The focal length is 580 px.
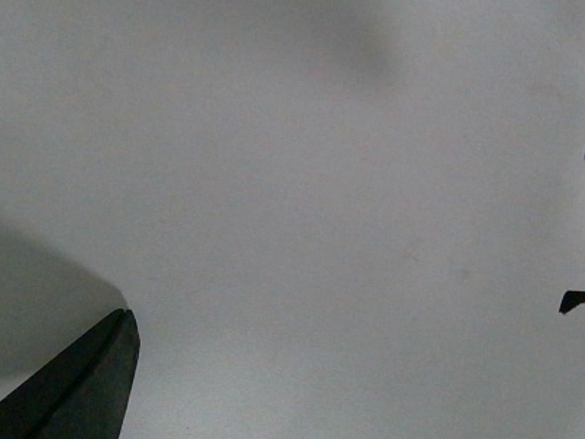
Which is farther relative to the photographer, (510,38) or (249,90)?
(510,38)

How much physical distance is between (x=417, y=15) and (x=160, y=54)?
54mm

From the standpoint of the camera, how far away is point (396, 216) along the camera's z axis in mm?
123

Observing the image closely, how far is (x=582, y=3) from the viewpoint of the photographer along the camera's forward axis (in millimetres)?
135

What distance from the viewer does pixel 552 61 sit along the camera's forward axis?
0.135 metres

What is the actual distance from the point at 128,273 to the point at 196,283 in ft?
0.040

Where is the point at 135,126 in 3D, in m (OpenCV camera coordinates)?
(-0.026, -0.015, 0.094)

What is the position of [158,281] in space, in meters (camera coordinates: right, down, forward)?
(-0.023, 0.011, 0.102)

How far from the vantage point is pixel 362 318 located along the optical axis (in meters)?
0.124

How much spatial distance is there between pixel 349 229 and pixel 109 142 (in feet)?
0.165

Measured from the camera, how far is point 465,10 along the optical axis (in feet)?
0.394

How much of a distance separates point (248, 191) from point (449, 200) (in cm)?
4.9

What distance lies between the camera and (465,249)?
13.5 centimetres

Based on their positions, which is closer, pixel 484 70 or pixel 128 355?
pixel 128 355

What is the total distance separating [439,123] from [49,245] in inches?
3.18

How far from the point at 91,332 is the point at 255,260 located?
3.2cm

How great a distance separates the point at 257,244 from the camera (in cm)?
10.9

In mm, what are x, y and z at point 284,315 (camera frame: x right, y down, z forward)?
(-2, 19, 115)

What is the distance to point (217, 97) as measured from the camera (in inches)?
3.92

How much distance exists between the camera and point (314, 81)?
0.353ft
